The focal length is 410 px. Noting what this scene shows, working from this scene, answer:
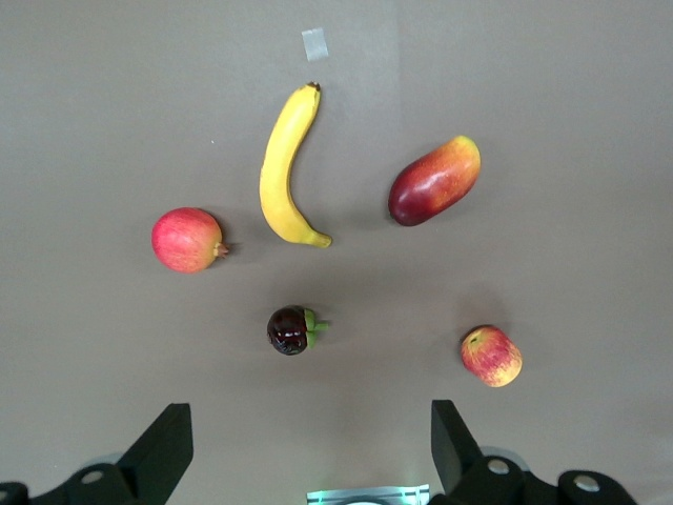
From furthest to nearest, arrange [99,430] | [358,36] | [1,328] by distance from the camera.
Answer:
[99,430], [1,328], [358,36]

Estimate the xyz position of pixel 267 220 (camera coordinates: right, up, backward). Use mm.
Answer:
(-86, 43, -485)

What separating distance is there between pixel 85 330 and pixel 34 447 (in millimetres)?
235

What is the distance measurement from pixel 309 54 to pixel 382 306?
1.055 feet

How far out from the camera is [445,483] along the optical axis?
5.30 inches

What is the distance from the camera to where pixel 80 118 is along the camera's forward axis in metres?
0.477

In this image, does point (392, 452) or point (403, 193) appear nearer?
point (403, 193)

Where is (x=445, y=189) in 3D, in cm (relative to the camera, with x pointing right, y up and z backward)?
(11.5, 7.3, -44.4)

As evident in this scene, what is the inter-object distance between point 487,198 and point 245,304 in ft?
1.119

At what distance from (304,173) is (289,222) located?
64 millimetres

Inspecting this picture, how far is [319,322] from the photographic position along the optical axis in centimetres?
55.5

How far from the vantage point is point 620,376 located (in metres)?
0.577

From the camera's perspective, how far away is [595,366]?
1.879 ft

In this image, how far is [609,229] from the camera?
20.15 inches

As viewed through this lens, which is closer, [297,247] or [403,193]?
[403,193]

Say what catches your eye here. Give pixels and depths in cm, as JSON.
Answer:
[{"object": "oblong red-yellow fruit", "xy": [433, 181], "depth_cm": 44.3}, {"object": "yellow banana", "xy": [284, 174], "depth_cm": 46.7}, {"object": "small red-yellow apple", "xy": [492, 356], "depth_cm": 49.9}, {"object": "rounder red fruit", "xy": [187, 239], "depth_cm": 45.2}, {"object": "small dark fruit", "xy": [288, 330], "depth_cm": 50.4}]

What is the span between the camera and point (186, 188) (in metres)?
0.502

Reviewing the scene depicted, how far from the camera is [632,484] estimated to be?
2.083 feet
